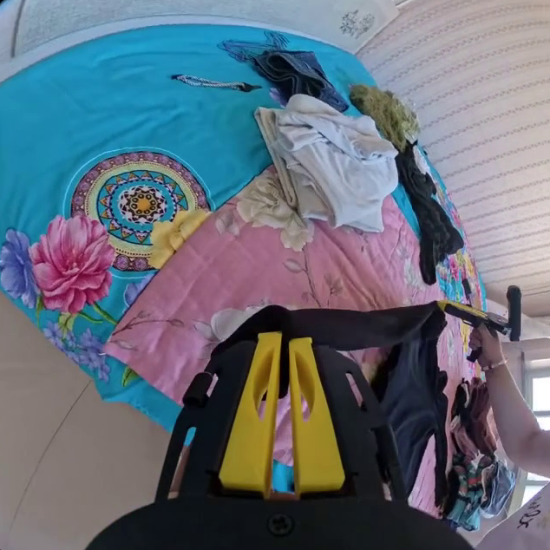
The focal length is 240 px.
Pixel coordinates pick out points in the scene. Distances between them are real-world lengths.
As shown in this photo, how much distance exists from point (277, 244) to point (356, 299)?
207mm

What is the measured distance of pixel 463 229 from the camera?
159.3cm

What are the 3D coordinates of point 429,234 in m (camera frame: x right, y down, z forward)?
(0.591, -0.184, 0.843)

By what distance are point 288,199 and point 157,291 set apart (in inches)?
11.31

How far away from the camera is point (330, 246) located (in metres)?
0.472

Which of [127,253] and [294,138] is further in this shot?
[294,138]

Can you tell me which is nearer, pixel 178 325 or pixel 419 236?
pixel 178 325

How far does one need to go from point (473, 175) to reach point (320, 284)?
5.885 feet

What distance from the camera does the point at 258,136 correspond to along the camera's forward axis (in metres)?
0.459

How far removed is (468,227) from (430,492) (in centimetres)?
188.5

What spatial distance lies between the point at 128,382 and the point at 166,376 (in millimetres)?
54

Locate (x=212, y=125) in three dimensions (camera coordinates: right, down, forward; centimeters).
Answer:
(-11.2, -27.1, 39.8)

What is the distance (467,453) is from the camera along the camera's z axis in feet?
2.131

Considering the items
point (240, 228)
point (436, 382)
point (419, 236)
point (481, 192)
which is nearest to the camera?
point (240, 228)

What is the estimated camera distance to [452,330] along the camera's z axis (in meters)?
0.859

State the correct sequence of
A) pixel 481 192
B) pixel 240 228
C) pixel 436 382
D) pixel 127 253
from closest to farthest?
pixel 127 253
pixel 240 228
pixel 436 382
pixel 481 192

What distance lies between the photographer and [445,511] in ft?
1.687

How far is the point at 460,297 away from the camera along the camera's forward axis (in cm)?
107.0

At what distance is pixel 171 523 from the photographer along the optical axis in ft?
0.109

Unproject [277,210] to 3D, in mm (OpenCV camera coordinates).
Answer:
(3, -108, 409)

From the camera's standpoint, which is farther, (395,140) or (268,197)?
(395,140)

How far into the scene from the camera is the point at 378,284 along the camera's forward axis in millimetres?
540

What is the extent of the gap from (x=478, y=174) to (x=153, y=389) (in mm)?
2102
